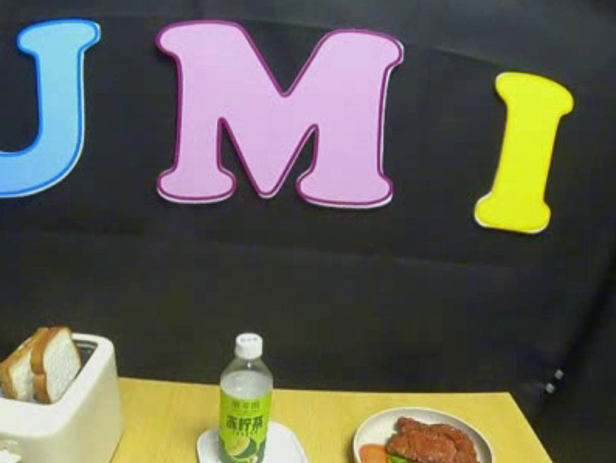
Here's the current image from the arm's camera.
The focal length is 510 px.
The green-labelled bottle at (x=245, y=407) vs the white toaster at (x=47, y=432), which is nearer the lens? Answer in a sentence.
Weighing the green-labelled bottle at (x=245, y=407) against the white toaster at (x=47, y=432) for camera distance, the nearer is the white toaster.
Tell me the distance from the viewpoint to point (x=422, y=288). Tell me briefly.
The distance between the lens and point (x=422, y=288) is 32 inches.
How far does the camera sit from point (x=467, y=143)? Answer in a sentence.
From the viewpoint of this photo, point (x=467, y=143) is 30 inches away.
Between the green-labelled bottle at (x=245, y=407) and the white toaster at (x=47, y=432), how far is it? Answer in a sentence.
distance from the white toaster at (x=47, y=432) to the green-labelled bottle at (x=245, y=407) is roughly 9 inches
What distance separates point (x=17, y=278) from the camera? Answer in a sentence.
Seen from the camera, point (x=17, y=278) lies at a depth of 29 inches.
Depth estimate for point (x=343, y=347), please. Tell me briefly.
Point (x=343, y=347) appears at a camera distance of 33 inches.
